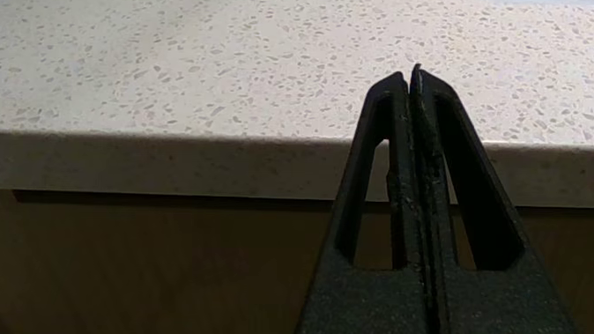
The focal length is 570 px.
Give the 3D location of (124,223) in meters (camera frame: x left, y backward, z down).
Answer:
(0.090, -0.318, 0.029)

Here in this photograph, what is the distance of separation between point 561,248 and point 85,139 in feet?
0.781

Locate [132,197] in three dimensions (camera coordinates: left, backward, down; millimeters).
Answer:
(82, -303, 15)

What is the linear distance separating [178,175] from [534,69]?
0.183m

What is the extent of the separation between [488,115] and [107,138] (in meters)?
0.172

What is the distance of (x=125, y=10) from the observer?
34.9 centimetres

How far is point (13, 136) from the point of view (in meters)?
0.275

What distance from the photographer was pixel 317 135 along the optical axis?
0.250 m

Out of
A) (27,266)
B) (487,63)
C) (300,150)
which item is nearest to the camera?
(300,150)

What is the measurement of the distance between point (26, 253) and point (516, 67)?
29.4cm

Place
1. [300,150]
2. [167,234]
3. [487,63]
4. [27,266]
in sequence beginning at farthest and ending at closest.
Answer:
1. [27,266]
2. [167,234]
3. [487,63]
4. [300,150]

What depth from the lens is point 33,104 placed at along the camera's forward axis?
28.6 cm

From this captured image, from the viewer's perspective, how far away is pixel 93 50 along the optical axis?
317mm

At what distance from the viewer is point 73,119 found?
27.4cm

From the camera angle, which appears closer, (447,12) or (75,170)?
(75,170)

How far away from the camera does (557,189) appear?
0.249 meters

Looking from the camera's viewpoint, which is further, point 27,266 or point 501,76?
point 27,266

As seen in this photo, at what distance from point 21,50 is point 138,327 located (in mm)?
188

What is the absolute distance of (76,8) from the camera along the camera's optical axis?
1.164 ft

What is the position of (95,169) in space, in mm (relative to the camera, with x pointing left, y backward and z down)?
(94, -284, 0)

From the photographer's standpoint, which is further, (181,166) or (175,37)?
(175,37)

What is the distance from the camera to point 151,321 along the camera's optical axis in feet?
1.273

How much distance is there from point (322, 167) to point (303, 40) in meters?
0.086
